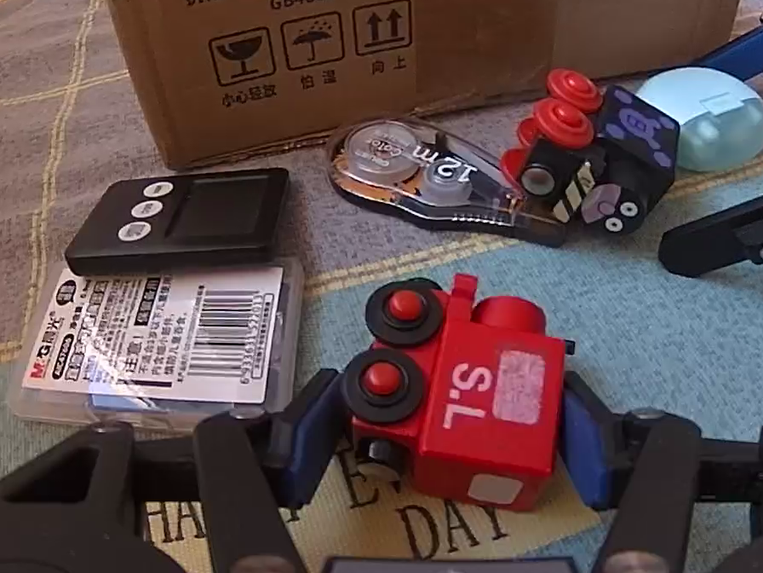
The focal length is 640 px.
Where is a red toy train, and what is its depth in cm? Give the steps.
Pixel: (454, 394)
Edges: (347, 367), (560, 404)
Apparent size = √((560 − 347)² + (404 − 367)²) = 216 px
True size ≈ 4.6 cm
Distance = focal length × true size ÷ apparent size = 640 × 4.6 ÷ 216 = 13.6 cm
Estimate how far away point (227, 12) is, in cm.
18.2
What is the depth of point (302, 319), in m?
0.183
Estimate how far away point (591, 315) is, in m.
0.185
